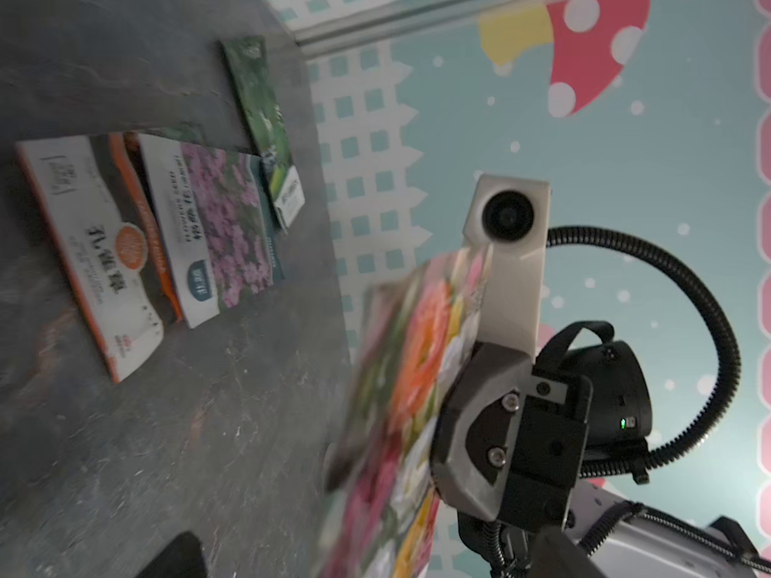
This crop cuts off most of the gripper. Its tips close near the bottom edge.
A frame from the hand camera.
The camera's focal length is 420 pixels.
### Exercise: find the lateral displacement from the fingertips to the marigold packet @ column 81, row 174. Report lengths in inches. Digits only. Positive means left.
+5.5

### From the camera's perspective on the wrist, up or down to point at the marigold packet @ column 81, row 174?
up

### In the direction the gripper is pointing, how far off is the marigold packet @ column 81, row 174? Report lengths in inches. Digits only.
6.0

